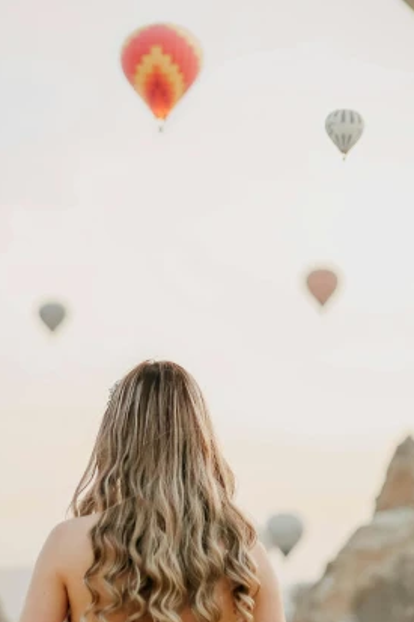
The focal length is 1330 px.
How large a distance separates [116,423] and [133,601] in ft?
1.22

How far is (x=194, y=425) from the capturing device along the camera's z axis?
110 inches

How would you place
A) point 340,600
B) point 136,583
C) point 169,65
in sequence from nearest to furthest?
point 136,583 → point 340,600 → point 169,65

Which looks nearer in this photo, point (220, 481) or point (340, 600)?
point (220, 481)

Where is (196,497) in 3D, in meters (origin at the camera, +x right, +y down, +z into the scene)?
(-0.02, 0.38, 2.74)

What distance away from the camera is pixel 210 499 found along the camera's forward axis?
9.04ft

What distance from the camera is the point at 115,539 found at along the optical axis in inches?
106

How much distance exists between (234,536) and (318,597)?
757 centimetres

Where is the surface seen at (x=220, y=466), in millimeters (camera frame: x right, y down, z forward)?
(29, 328, 2823)

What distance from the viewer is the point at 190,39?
21.6 meters

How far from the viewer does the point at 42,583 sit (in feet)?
8.98

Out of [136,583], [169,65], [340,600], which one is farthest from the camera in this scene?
[169,65]

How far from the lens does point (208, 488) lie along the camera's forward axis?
2.76 metres

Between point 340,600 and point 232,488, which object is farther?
point 340,600

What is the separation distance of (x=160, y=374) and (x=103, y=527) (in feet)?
1.16

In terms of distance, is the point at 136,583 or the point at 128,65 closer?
the point at 136,583

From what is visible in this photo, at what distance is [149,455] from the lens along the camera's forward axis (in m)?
2.77

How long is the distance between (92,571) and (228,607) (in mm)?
296

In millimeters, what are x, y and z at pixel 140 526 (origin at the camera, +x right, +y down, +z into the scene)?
(-134, 435, 2697)

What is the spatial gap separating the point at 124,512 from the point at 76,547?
4.9 inches

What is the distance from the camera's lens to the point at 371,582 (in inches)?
397

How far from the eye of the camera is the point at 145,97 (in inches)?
828

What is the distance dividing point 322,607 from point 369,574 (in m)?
0.43
